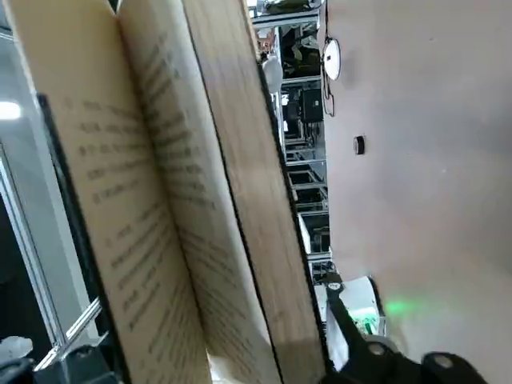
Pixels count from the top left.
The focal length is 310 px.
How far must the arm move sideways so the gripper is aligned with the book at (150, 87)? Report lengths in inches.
That's 1.4 inches to the left.
